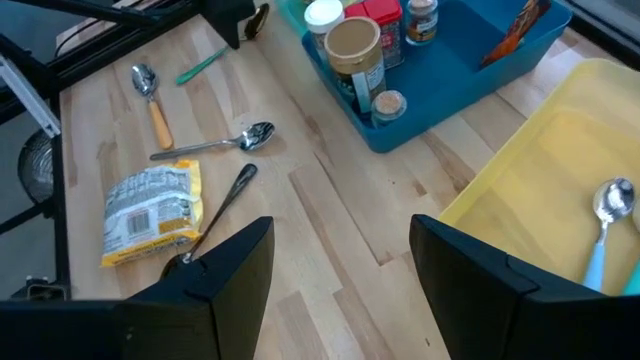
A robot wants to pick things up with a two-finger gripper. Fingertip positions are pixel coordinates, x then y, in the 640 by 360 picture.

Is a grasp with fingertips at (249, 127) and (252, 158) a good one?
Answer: Yes

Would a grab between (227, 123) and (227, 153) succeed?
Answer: No

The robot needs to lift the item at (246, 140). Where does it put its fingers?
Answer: [[248, 121], [255, 164]]

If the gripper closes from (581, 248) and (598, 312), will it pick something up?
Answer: No

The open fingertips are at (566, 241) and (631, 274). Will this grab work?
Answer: Yes

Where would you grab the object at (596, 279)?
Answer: [[575, 249], [619, 268]]

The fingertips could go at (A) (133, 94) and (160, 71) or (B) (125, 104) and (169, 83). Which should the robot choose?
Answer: A

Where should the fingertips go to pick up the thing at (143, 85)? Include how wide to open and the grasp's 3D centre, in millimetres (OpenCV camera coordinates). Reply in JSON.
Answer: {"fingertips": [[130, 89], [160, 73]], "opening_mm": 59, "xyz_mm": [-297, -165, 556]}

